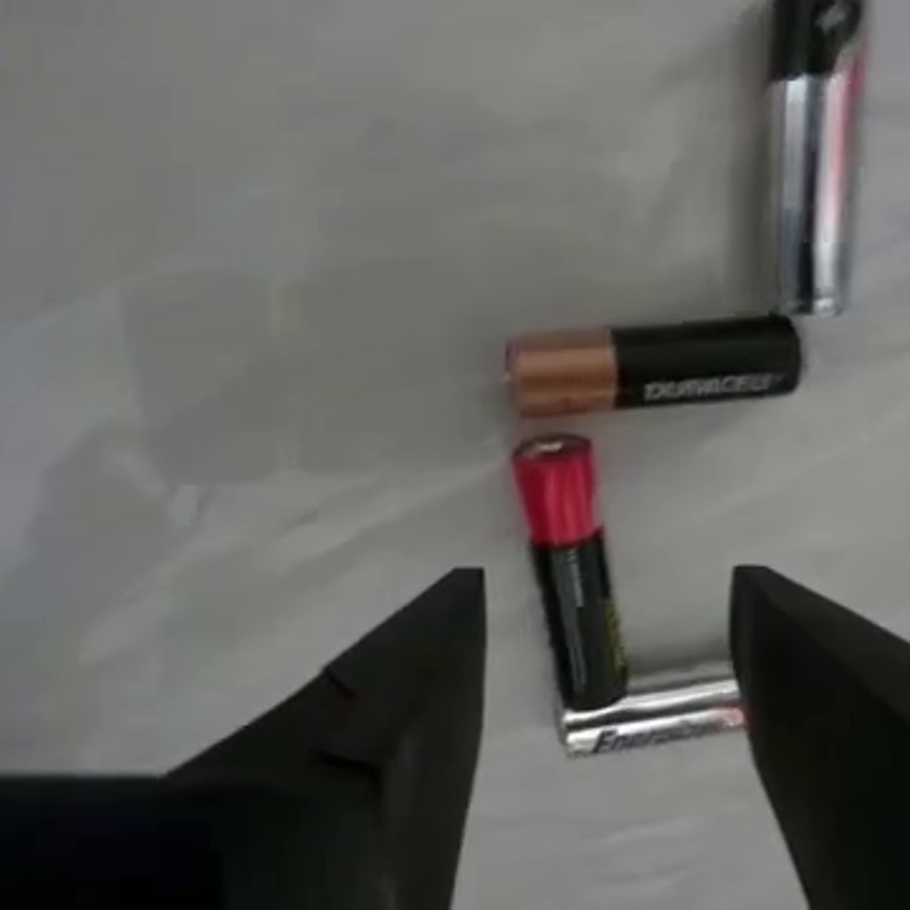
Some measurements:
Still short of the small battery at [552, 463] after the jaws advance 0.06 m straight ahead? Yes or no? No.
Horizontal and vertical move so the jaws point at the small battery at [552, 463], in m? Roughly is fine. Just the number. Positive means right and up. (-0.01, +0.01)
